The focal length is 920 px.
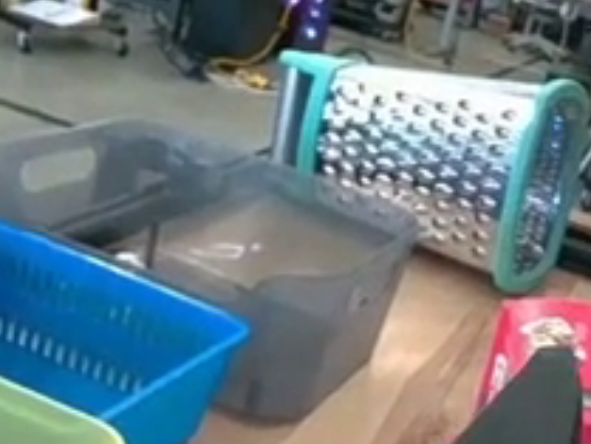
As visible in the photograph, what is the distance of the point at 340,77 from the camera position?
76.3 centimetres

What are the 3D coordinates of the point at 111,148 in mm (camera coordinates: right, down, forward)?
(-102, -43, 571)

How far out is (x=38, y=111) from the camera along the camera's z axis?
3.180 metres

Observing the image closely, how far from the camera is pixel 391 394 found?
0.521 meters

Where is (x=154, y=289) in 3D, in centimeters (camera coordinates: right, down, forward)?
(-6.2, 3.2, 45.2)

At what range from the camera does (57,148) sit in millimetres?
537

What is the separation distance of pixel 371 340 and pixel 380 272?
0.061 meters

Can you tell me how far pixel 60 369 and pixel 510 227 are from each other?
0.330 m

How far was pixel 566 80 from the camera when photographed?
25.87 inches

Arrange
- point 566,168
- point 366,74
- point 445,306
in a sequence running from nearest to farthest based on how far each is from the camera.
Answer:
point 445,306 < point 566,168 < point 366,74

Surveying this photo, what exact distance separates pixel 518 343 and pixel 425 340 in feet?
0.927

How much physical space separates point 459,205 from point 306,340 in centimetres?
26.6

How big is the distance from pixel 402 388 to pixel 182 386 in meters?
0.169

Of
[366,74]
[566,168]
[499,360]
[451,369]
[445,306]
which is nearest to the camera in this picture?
[499,360]

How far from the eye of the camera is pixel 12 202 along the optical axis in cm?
51.2

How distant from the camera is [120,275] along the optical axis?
461 mm

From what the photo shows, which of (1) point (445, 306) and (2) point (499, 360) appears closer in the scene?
(2) point (499, 360)

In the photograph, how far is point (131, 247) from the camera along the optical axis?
57.9 cm

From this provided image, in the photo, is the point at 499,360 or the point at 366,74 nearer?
the point at 499,360

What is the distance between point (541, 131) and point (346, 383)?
0.828ft

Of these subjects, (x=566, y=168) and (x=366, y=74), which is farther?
(x=366, y=74)

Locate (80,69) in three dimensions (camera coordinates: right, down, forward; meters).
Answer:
(-0.759, -0.562, 3.646)

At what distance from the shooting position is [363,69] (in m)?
0.749
